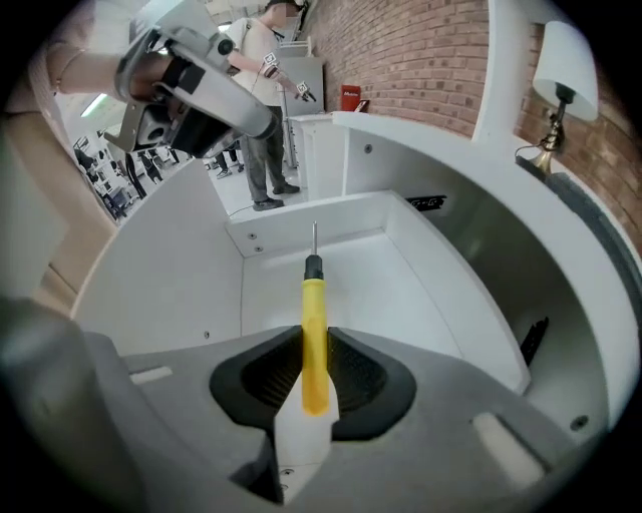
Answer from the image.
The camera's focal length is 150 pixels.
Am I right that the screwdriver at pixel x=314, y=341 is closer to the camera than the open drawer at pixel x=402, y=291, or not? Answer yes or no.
yes
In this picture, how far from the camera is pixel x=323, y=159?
Around 71 centimetres.
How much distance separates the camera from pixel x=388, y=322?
19 centimetres or so.
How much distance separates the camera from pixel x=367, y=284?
23 centimetres.
